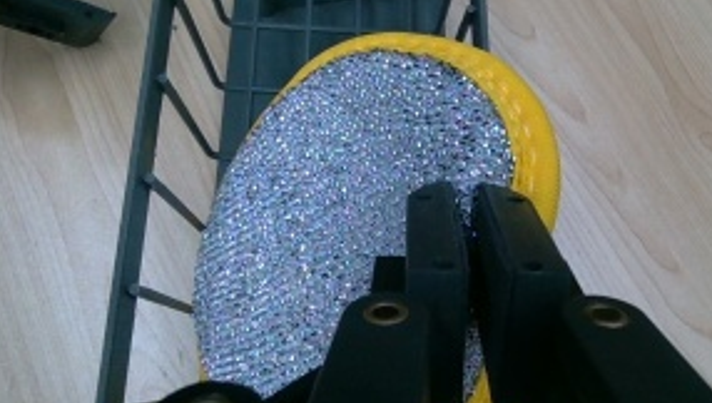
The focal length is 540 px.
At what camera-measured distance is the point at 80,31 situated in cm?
24.2

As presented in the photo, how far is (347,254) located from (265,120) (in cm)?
5.2

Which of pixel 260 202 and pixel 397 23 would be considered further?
pixel 397 23

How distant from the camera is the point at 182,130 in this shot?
24.9cm

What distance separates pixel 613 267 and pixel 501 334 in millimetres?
186

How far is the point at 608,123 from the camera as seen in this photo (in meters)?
0.255

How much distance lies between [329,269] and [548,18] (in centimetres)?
21.8

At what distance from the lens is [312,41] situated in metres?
0.235

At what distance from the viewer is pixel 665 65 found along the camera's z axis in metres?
0.265

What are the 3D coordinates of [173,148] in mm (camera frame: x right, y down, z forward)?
(-78, -23, 247)

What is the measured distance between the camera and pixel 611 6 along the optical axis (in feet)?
0.903

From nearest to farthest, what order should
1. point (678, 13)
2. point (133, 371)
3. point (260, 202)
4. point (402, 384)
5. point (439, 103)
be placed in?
point (402, 384), point (439, 103), point (260, 202), point (133, 371), point (678, 13)

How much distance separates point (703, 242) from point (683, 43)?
109 mm

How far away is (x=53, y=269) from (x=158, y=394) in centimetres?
6.6

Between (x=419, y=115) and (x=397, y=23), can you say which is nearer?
(x=419, y=115)

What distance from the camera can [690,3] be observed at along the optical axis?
277 millimetres

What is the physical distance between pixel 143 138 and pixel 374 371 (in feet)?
0.331

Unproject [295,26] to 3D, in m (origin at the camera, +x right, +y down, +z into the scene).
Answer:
(-0.025, -0.074, 0.233)

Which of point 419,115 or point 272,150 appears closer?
point 419,115

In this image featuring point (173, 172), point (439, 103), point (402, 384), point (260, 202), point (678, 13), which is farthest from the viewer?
point (678, 13)

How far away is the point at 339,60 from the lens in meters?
0.141

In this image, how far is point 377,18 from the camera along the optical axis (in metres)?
0.235

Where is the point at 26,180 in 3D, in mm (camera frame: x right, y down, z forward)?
(-135, -9, 241)
